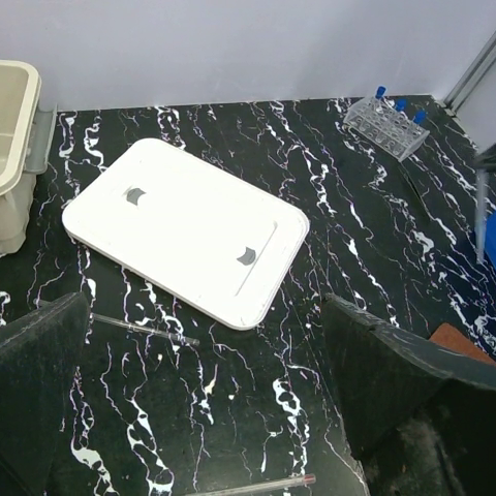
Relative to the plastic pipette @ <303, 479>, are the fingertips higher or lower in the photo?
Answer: higher
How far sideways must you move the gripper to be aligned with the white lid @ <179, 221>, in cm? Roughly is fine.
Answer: 4 cm left
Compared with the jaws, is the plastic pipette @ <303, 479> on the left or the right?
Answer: right
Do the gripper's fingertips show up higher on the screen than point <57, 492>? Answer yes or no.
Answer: yes
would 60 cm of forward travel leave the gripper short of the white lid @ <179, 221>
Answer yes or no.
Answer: no
